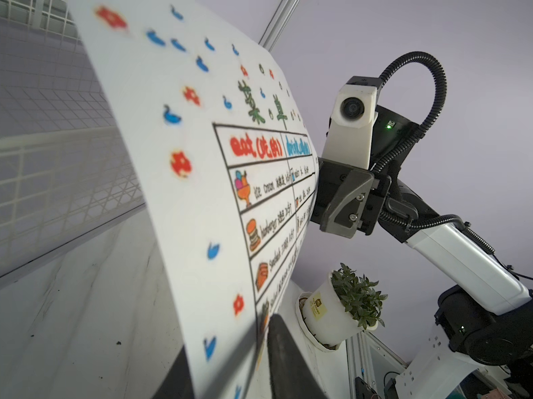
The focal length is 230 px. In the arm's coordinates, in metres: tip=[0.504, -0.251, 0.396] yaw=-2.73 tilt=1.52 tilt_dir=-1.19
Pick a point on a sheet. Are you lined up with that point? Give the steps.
Sheet: at (200, 97)
Where the gripper would land if lowered straight down: (244, 326)
Gap right in the picture ≈ -0.053 m
Gap up in the picture ≈ 0.013 m
Picture right, in the arm's axes = (cos(yaw), sin(yaw)) = (cos(-2.73), sin(-2.73)) = (-0.916, -0.400)
Picture up, in the arm's axes = (-sin(yaw), cos(yaw)) = (0.400, -0.916)
Move = gap right × picture right + gap up × picture up = -0.053 × (-0.916, -0.400) + 0.013 × (0.400, -0.916) = (0.054, 0.009) m
New position = tip + move = (0.504, -0.251) + (0.054, 0.009) = (0.558, -0.242) m
Length of the move = √(0.054² + 0.009²) = 0.055 m
Lined up (within 0.02 m)? 0.055 ≥ 0.02, so no
